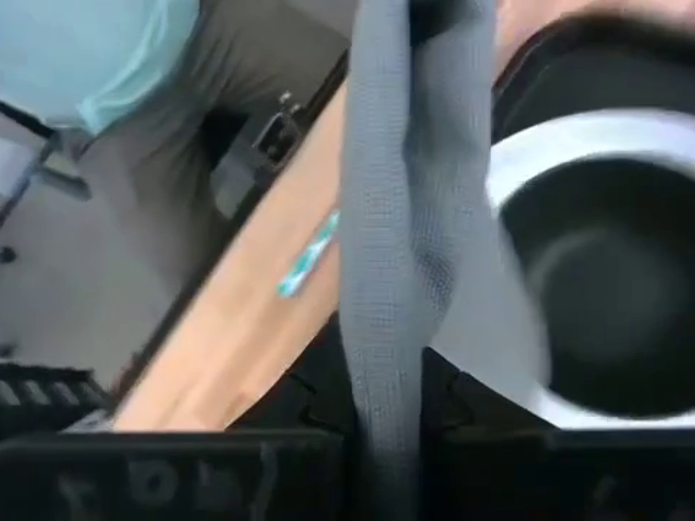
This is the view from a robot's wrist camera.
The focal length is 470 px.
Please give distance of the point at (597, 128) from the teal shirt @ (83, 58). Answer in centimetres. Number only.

67.1

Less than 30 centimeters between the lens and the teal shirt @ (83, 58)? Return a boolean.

false

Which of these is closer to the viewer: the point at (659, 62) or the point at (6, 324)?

point at (659, 62)

